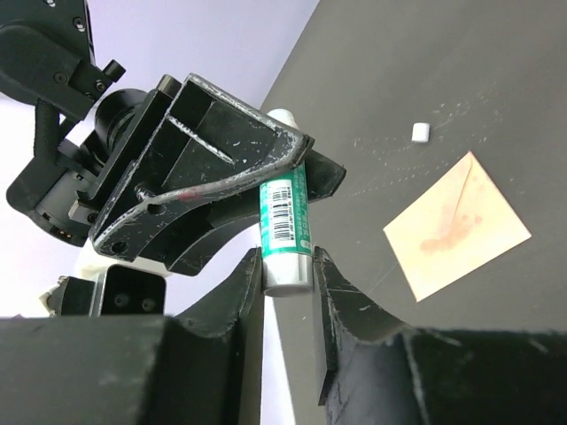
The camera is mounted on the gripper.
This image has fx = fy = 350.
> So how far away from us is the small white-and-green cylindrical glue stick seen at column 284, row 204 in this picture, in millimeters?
It's roughly 132 mm from the lens.
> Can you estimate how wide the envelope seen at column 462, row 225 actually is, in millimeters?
I'd put it at 110 mm.
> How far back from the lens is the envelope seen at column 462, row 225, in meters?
It's about 0.393 m away.
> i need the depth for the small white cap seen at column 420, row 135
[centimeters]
It's roughly 43.5 cm from the lens.
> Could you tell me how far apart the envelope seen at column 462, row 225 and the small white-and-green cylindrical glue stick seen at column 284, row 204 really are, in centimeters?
32.8 cm or so.
